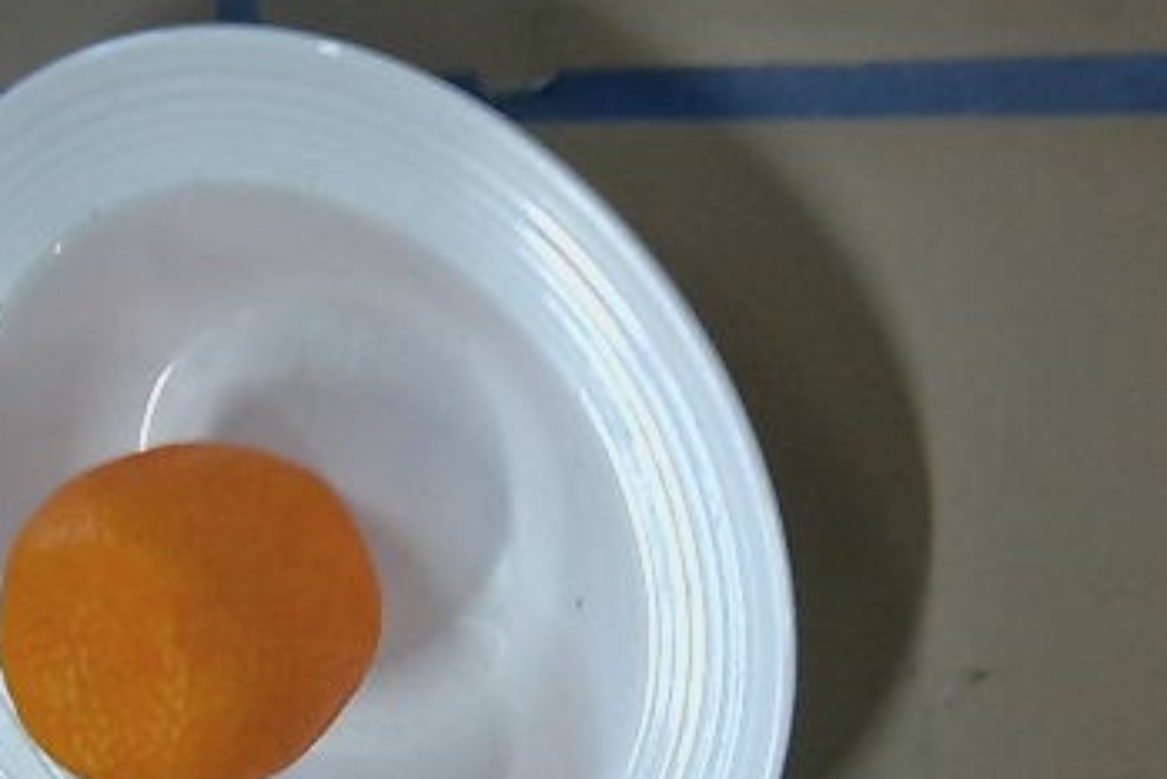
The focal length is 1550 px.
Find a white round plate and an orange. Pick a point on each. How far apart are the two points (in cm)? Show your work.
White round plate: pixel (229, 232), depth: about 31.2 cm
Orange: pixel (188, 593), depth: about 28.9 cm
Difference across the image: about 7.1 cm
Depth difference = 31.2 - 28.9 = 2.3 cm
Straight-line distance = sqrt(difference across the image^2 + depth difference^2) = sqrt(7.1^2 + 2.3^2) = 7.5 cm
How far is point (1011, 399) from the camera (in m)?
0.27
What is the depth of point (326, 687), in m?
0.31
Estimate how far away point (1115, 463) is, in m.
0.27
